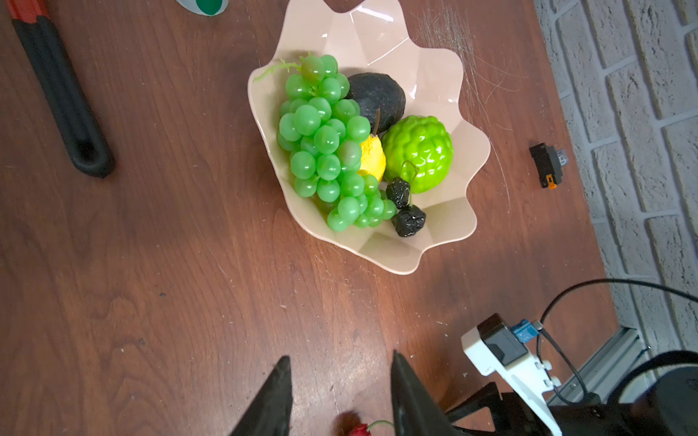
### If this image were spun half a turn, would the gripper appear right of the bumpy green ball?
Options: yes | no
yes

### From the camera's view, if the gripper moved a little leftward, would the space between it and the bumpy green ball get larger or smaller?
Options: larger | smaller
larger

